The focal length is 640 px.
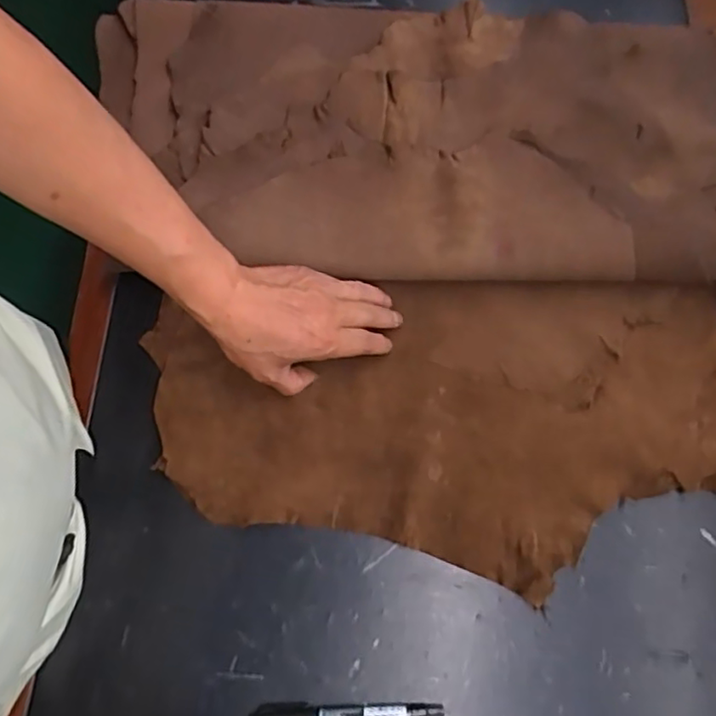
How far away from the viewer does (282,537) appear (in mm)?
520

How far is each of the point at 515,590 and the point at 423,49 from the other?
0.498 meters

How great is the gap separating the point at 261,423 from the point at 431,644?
0.721 ft

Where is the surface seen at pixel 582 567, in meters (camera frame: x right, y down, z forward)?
(0.181, 0.169, 0.517)

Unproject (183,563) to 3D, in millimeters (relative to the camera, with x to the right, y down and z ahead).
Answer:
(-139, 163, 516)

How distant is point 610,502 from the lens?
0.530m

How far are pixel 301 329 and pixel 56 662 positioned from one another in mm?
313

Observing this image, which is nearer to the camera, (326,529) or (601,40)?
(326,529)

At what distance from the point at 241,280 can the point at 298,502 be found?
18.8 centimetres

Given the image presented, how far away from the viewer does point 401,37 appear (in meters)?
0.602

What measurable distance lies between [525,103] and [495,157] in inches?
2.58

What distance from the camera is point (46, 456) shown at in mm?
347

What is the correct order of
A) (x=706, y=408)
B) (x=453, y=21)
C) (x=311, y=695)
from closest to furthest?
(x=311, y=695), (x=706, y=408), (x=453, y=21)

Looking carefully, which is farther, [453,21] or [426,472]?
[453,21]

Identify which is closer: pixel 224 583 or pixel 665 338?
pixel 224 583

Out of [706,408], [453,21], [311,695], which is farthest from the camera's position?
[453,21]

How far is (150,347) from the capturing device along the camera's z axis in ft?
1.827

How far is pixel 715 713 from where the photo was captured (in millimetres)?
490

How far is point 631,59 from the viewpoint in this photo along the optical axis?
61.9 cm

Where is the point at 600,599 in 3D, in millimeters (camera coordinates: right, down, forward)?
(194, 192, 511)

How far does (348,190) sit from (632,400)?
0.313m

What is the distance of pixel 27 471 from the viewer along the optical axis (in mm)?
322

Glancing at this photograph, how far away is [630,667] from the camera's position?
49.7cm
